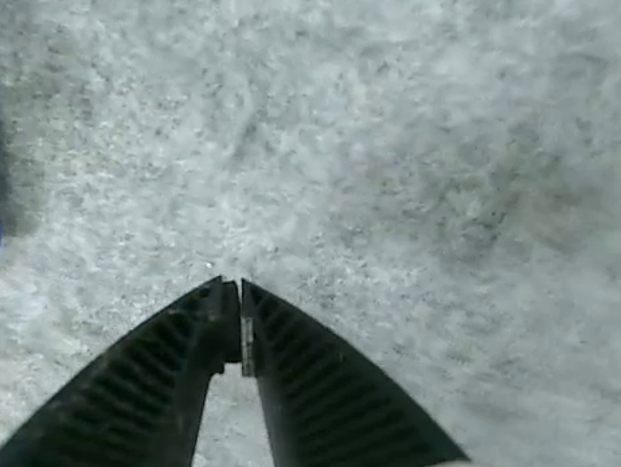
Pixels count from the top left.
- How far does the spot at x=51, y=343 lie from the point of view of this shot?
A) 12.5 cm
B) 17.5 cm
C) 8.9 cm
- B)
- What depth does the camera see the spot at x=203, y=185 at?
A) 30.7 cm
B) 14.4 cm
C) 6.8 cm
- B)
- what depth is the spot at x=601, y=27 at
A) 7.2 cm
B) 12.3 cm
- B)
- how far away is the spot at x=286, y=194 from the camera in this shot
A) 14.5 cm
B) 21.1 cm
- A)
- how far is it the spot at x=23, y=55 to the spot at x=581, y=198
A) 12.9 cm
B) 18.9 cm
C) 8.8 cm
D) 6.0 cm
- A)
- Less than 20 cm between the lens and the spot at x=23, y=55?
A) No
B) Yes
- B)
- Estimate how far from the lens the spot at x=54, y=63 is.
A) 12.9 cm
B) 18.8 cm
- A)
